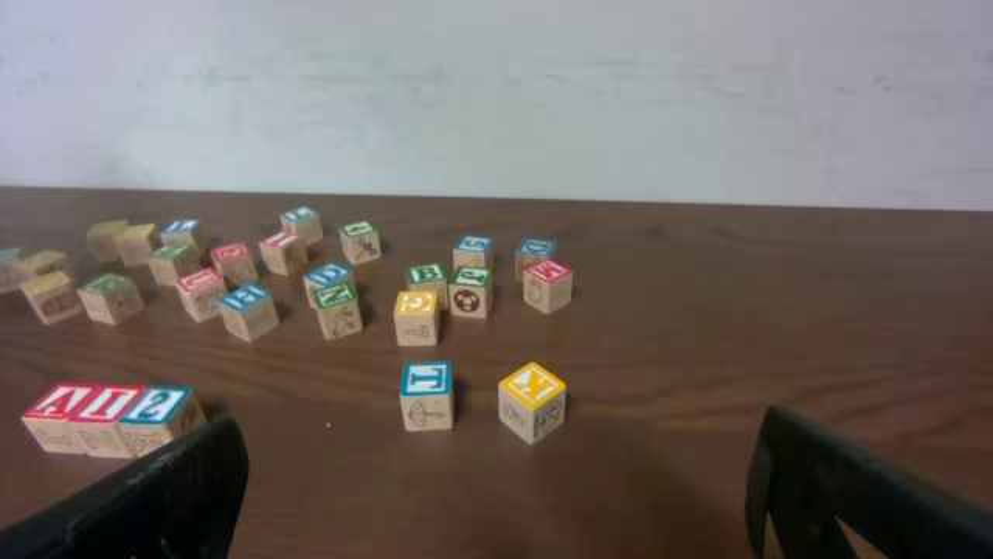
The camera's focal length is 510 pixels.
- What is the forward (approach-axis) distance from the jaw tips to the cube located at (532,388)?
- 0.174 m
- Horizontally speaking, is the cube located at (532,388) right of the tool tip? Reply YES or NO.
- YES
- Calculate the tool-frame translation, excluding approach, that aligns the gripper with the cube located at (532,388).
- right by 0.024 m; down by 0.114 m
